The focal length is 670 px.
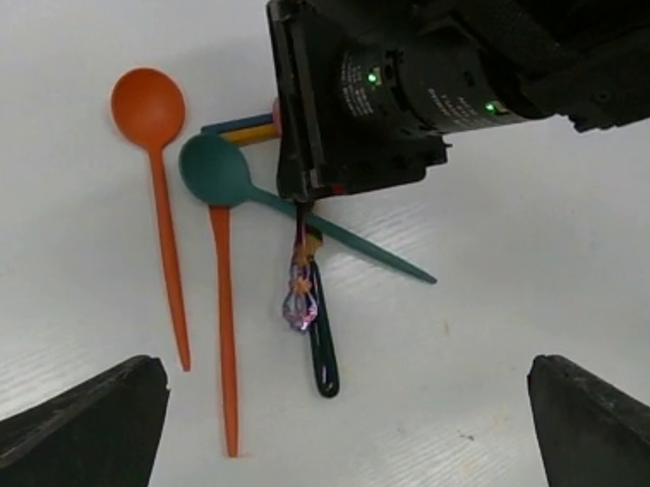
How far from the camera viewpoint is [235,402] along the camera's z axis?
37.5 centimetres

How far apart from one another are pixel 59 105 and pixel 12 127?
2.8cm

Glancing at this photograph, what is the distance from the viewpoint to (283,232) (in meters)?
0.417

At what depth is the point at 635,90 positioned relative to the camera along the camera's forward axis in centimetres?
19.9

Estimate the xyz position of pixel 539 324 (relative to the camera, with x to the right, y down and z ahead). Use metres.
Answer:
(0.148, 0.056, 0.450)

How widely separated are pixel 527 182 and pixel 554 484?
0.380 metres

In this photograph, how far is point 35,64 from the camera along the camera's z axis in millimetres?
404

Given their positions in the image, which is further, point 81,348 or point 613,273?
point 613,273

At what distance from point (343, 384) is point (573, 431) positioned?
293 mm

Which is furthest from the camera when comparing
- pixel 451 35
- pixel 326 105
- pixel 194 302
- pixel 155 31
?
pixel 155 31

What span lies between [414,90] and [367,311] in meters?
0.181

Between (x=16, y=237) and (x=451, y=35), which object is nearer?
(x=451, y=35)

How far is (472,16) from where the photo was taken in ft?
0.700

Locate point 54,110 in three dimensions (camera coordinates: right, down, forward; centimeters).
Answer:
(-15.4, -7.5, 39.9)

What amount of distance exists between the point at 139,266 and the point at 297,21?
0.532 feet

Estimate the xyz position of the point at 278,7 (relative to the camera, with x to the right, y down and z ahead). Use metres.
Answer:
(-0.021, -0.109, 0.322)

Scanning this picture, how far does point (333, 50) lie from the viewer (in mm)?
320

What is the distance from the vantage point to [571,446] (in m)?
0.115

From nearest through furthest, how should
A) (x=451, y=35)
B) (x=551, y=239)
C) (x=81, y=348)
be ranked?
(x=451, y=35)
(x=81, y=348)
(x=551, y=239)

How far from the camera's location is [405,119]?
287 millimetres

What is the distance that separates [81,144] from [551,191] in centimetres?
31.8

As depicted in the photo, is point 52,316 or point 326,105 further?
point 52,316

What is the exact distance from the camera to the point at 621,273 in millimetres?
483
